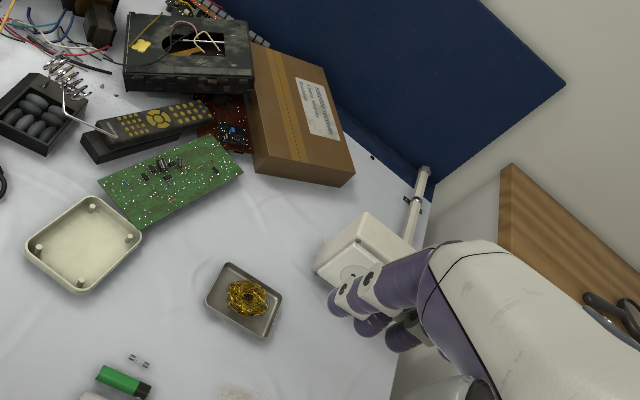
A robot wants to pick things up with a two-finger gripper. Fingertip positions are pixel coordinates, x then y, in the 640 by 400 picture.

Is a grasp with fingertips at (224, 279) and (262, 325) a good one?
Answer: Yes

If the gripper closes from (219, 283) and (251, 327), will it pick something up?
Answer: Yes

